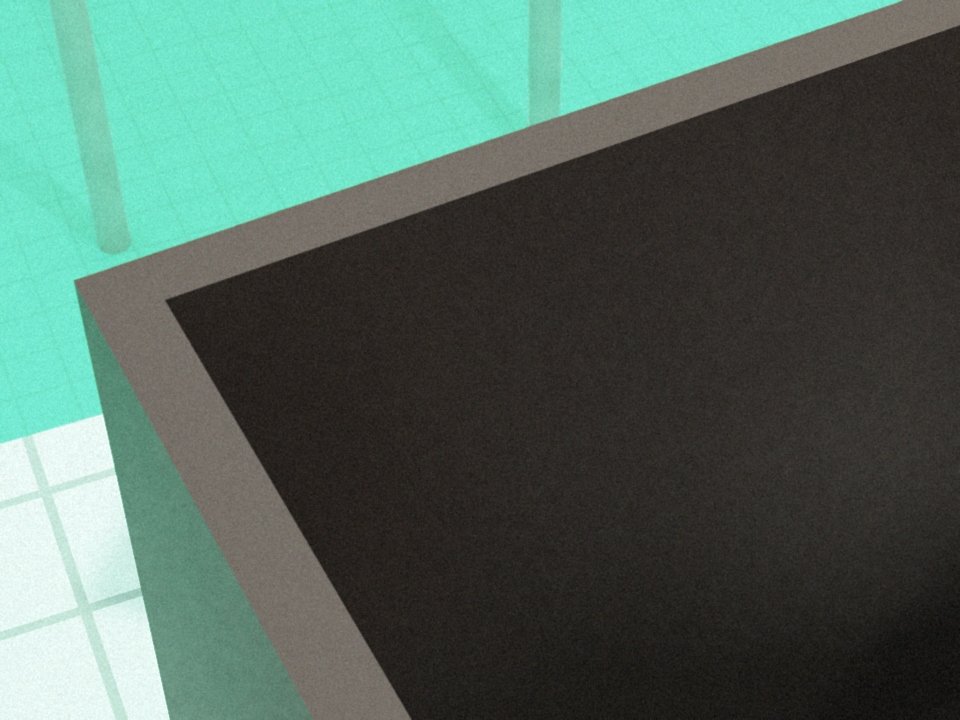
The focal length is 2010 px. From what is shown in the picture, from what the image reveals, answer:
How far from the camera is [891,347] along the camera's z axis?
388mm

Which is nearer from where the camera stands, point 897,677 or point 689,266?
point 689,266

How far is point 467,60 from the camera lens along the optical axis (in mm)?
1878

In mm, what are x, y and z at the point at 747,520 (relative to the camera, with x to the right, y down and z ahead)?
(54, 32, 404)

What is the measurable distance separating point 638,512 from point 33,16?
5.456ft

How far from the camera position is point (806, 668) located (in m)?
0.455

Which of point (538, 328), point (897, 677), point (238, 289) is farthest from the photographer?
point (897, 677)

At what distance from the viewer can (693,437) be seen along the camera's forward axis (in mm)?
376

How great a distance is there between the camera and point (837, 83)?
33.1 centimetres

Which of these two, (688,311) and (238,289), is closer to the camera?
(238,289)

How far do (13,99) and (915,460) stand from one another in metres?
1.543

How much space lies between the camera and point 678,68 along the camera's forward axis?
186.4cm

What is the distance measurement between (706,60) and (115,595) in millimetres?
1415

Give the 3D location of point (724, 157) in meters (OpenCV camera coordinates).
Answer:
(0.040, -0.033, 0.330)

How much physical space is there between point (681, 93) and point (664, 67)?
5.132ft

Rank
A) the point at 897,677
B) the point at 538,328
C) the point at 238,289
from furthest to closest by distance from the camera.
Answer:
the point at 897,677, the point at 538,328, the point at 238,289

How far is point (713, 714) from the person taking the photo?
0.449m

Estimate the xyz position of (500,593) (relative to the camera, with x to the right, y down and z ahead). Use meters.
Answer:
(0.004, 0.044, 0.380)

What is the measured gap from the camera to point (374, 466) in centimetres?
33.8

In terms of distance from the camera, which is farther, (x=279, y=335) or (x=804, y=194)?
(x=804, y=194)

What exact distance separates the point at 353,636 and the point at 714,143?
11.7 cm

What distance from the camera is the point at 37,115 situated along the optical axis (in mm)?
1831
